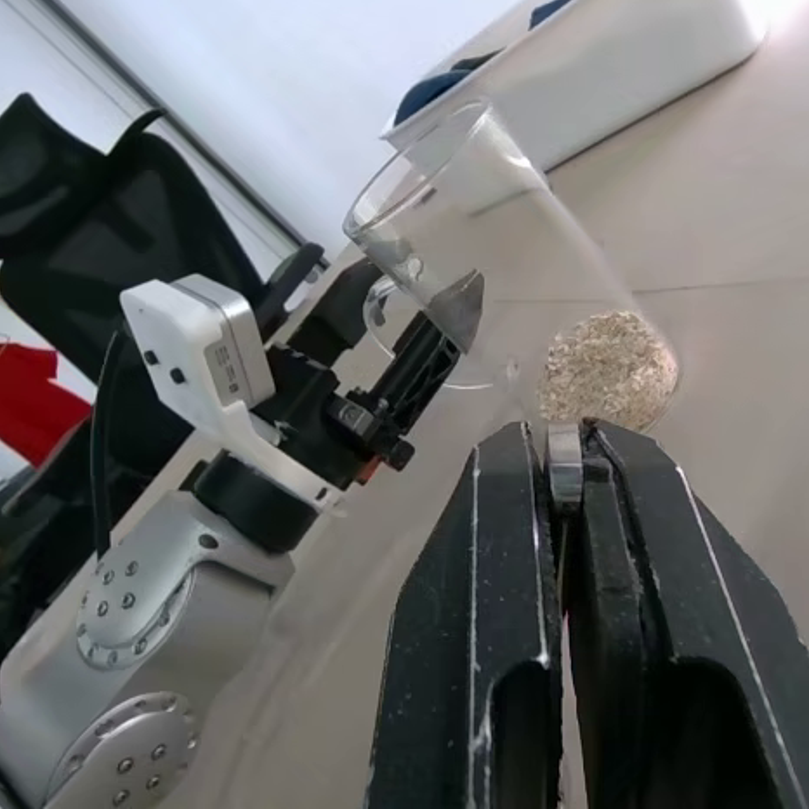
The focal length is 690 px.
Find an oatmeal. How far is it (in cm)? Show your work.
Location: (608, 368)
Edge pixels: (547, 360), (674, 376)
Apparent size = √((674 - 547)² + (376 - 360)²) = 128 px
True size ≈ 4.6 cm
Distance = focal length × true size / apparent size = 690 × 4.6 / 128 = 24.8 cm
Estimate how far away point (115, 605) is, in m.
0.224
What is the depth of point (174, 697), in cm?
22.4
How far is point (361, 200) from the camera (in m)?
0.222
